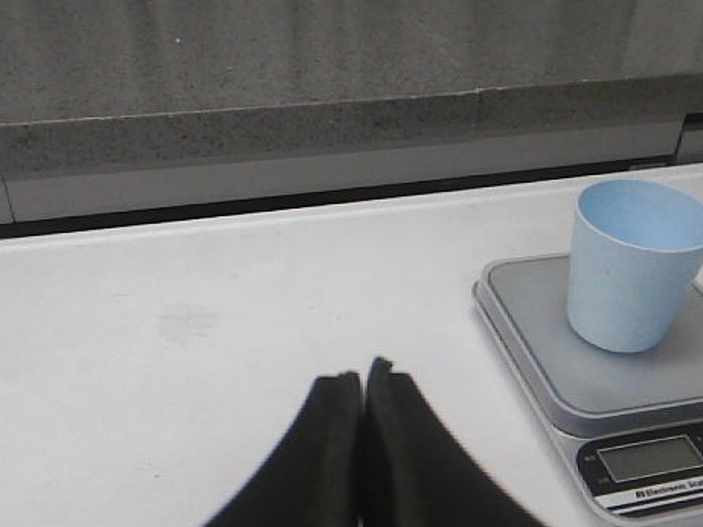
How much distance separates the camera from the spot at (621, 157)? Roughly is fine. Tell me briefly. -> The spot at (621, 157) sits 70 cm from the camera.
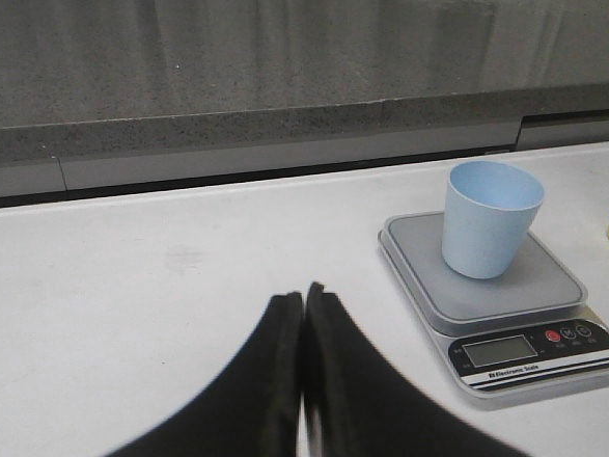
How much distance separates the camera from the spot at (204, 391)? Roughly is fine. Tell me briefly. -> The spot at (204, 391) sits 8 cm from the camera.
